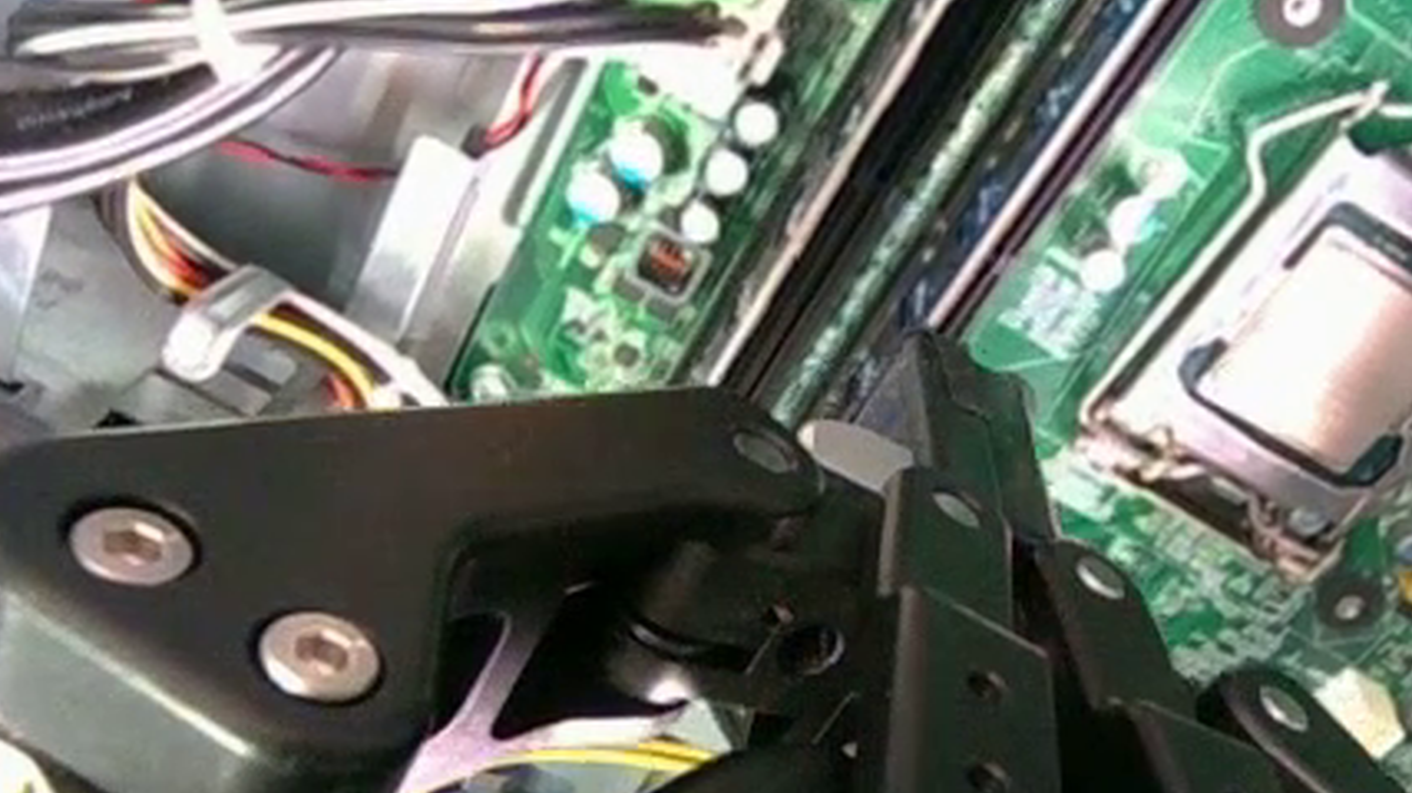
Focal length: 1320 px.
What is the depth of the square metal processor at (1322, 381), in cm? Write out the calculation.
Actual span ≈ 3.3 cm
Endpoints: (1280, 445), (1398, 269)
Span in pixels = sqrt((1398 - 1280)^2 + (445 - 269)^2) = 212 px
Depth = focal length * actual span / span in pixels = 1320 * 3.3 / 212 = 20.5 cm
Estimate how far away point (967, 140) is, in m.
0.19
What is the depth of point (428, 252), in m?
0.22
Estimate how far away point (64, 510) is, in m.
0.07
